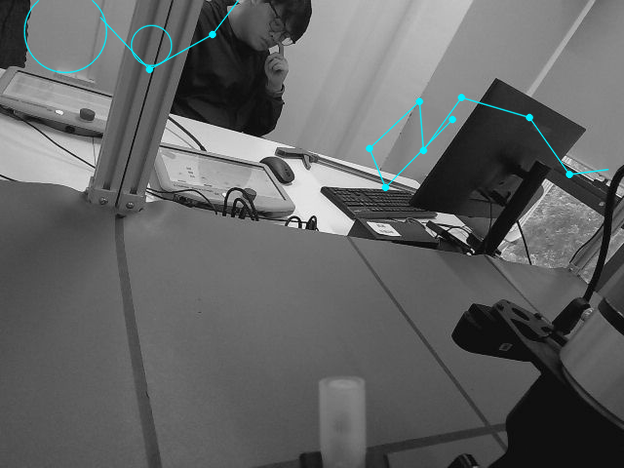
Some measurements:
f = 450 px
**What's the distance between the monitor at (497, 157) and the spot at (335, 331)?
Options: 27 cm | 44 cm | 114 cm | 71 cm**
71 cm

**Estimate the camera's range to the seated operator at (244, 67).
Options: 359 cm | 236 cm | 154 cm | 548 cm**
154 cm

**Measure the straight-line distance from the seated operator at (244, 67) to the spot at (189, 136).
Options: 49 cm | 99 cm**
49 cm

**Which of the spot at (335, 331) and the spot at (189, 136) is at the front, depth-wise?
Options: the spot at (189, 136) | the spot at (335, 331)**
the spot at (335, 331)

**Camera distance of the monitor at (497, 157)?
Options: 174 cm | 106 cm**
106 cm

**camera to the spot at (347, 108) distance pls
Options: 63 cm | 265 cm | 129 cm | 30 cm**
265 cm

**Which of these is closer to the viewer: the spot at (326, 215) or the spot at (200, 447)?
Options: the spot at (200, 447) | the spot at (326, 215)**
the spot at (200, 447)

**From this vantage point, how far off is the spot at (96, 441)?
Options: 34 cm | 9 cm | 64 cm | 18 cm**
34 cm

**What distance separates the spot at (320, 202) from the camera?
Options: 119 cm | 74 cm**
119 cm

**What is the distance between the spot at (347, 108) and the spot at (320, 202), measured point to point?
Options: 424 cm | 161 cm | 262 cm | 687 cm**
161 cm

